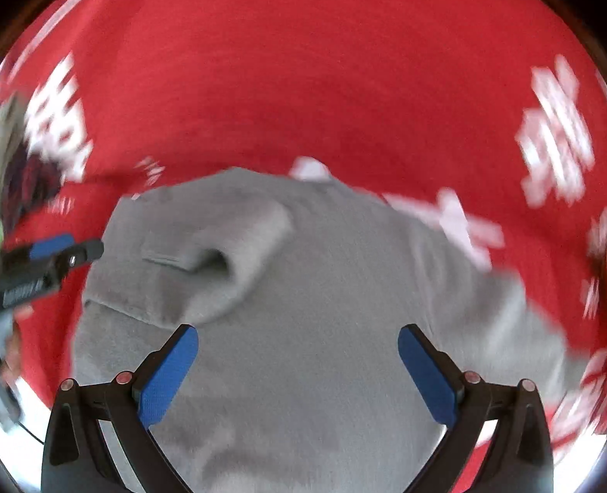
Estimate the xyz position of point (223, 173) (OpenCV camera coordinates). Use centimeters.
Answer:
(-9.9, -9.2, 27.3)

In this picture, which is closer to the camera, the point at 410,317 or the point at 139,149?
the point at 410,317

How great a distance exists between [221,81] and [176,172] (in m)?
0.157

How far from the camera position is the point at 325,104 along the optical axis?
222mm

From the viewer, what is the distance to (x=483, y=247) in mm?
249

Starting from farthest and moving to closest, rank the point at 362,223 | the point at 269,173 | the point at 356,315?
the point at 269,173, the point at 362,223, the point at 356,315

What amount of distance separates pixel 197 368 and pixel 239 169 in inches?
8.96

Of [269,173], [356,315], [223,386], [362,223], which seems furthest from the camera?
[269,173]

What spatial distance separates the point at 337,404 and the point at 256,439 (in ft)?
0.233

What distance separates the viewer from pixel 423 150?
9.57 inches

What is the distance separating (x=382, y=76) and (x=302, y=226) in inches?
7.04

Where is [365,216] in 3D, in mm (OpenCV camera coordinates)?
(65, -32, 243)

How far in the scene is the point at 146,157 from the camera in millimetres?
304

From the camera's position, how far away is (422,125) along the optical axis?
214mm

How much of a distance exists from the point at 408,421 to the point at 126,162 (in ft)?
1.697

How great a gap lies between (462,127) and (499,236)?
0.571ft

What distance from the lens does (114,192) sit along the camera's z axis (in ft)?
1.002

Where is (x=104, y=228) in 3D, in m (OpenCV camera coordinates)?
(-0.309, -0.033, 0.274)

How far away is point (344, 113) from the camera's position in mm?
227

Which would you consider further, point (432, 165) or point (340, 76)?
point (432, 165)

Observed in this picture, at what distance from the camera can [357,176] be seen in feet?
1.017

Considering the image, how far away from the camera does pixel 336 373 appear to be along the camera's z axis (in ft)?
0.557

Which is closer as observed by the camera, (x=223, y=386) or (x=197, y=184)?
(x=223, y=386)
